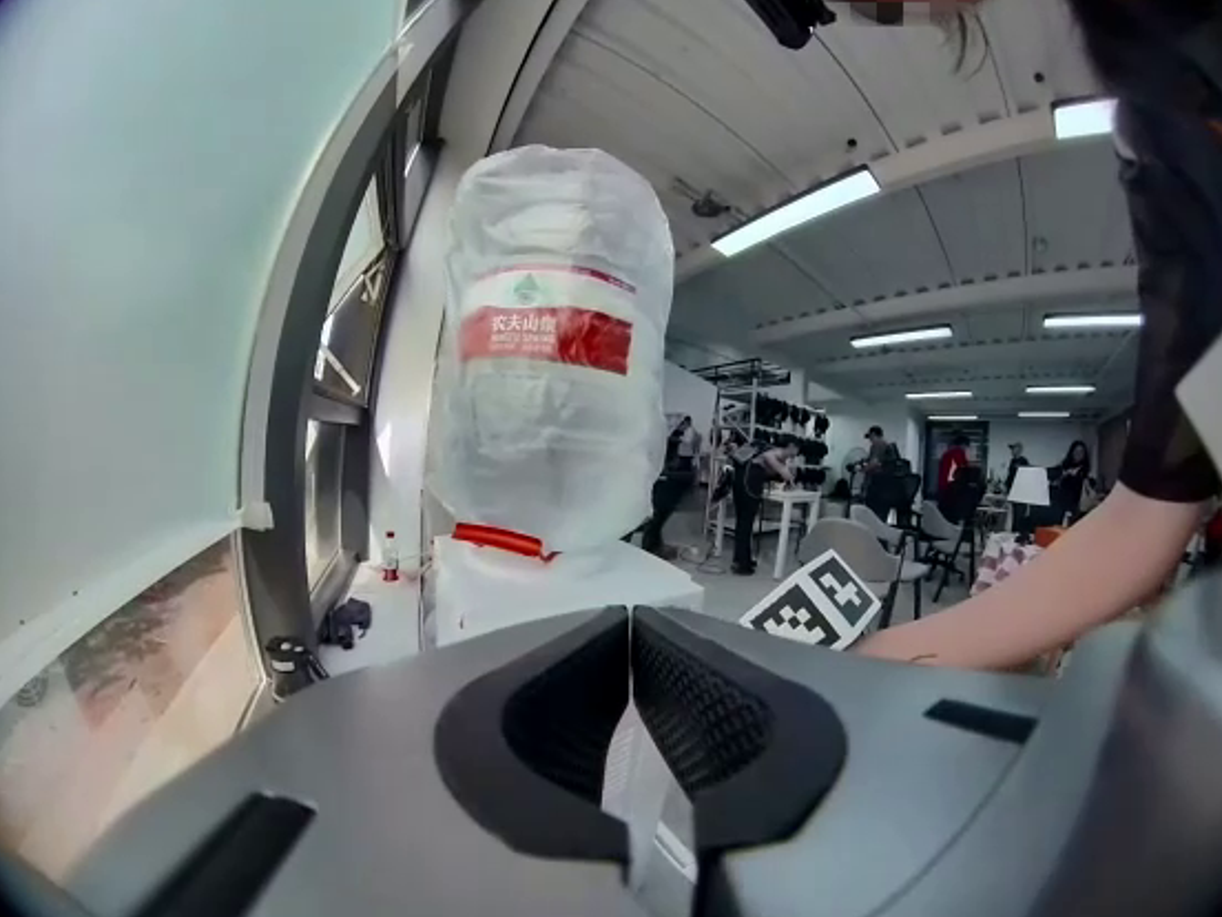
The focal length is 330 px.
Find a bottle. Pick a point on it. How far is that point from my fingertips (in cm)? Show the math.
Where the fingertips would meet: pixel (646, 595), depth: about 11.0 cm
Bottle: pixel (554, 371), depth: about 30.0 cm
Ahead = object depth - fingertip depth = 30.0 - 11.0 = 19.0 cm
Right of the fingertips: about -7.1 cm
Down from the fingertips: about -11.8 cm
Distance = sqrt(ahead^2 + right^2 + down^2) = sqrt(19.0^2 + (-7.1)^2 + (-11.8)^2) = 23.5 cm
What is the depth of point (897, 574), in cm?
120.0
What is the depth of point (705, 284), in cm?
330.4
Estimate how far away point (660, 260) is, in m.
0.37
